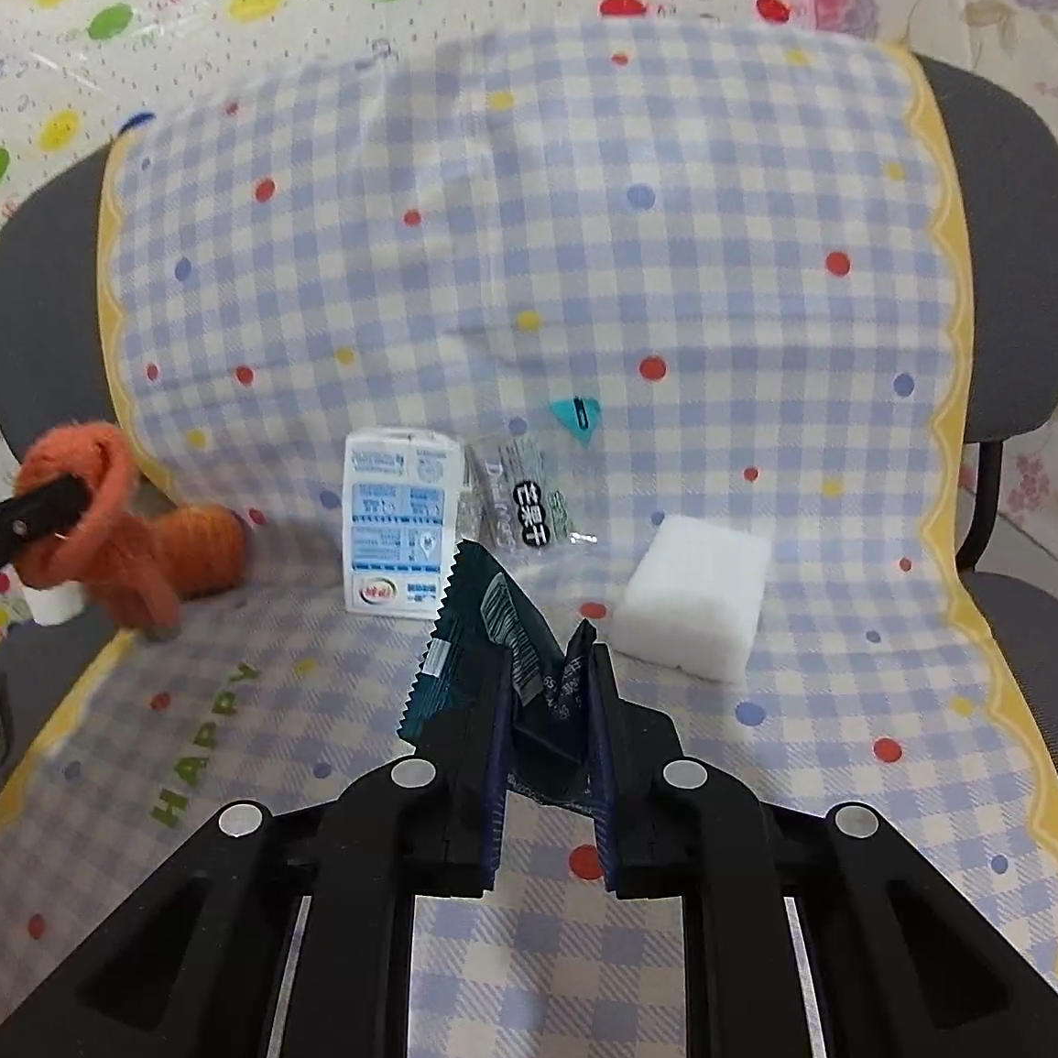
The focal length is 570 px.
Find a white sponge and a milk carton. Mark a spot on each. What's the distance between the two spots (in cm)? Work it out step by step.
White sponge: pixel (694, 596), depth ≈ 27.8 cm
Milk carton: pixel (399, 532), depth ≈ 31.4 cm
Offset in the image plane ≈ 16.1 cm
Depth offset = 31.4 − 27.8 = 3.6 cm
Straight-line distance = √(offset in the image plane² + depth offset²) = √(16.1² + 3.6²) = 16.5 cm
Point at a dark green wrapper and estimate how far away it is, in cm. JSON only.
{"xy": [494, 632], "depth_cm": 12.4}
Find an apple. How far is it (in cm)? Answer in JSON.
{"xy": [204, 547], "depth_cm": 34.3}
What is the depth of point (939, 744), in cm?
21.1
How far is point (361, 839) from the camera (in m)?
0.064
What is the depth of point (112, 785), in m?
0.215
